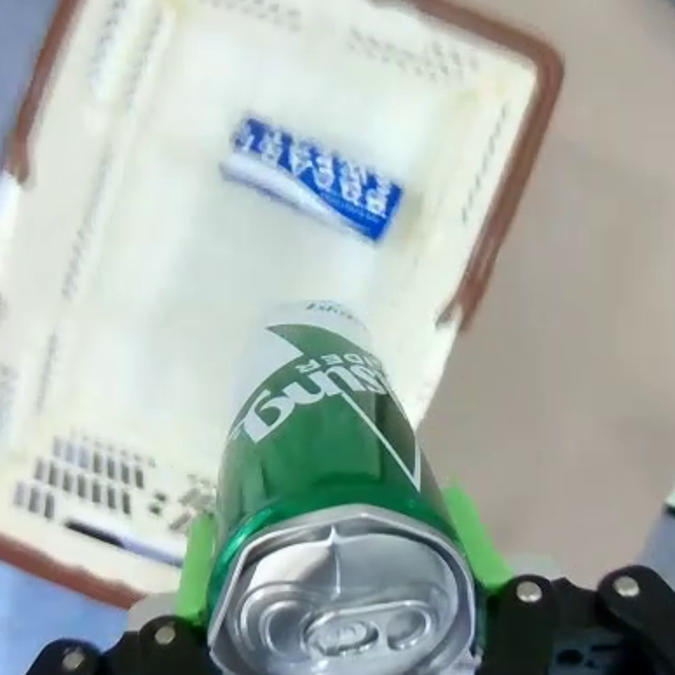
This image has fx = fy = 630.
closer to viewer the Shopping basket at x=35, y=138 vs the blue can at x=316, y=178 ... The Shopping basket.
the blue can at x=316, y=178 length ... 12.7 centimeters.
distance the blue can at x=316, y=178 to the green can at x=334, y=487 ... 36.0 centimeters.
